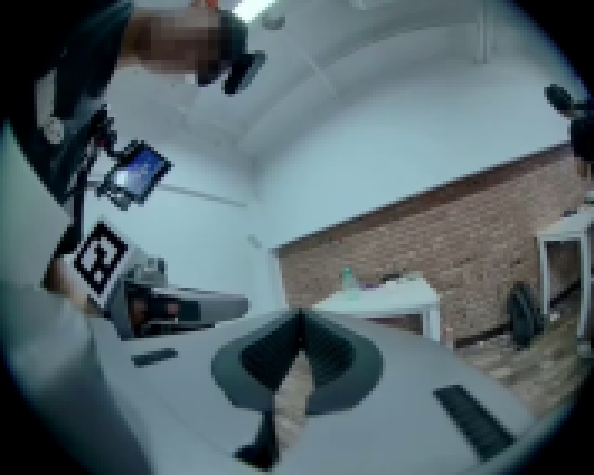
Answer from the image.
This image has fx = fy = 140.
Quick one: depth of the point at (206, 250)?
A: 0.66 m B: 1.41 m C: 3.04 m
B
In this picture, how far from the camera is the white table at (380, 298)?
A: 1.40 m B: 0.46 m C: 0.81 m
C
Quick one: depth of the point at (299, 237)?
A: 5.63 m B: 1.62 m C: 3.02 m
B
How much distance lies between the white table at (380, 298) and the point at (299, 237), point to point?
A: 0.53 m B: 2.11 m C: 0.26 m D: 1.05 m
D
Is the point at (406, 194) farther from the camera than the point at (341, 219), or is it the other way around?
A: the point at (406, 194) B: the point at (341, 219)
B
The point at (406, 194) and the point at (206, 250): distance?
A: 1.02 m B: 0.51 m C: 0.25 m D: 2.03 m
D
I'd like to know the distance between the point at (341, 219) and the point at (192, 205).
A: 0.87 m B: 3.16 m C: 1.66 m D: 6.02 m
C
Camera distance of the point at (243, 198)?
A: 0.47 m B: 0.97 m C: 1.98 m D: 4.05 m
C
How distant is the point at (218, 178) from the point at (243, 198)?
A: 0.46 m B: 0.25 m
A
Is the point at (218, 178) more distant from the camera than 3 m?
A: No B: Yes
A
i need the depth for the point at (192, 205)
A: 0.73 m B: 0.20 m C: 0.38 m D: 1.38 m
D
